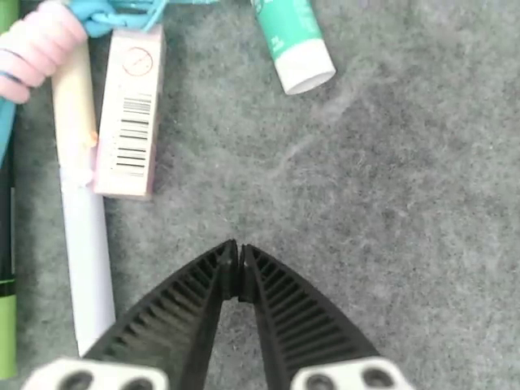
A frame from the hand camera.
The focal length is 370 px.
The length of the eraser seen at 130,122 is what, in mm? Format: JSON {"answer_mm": 64}
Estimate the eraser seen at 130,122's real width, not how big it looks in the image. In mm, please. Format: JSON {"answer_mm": 20}
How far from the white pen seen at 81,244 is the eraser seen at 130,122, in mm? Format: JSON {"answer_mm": 48}
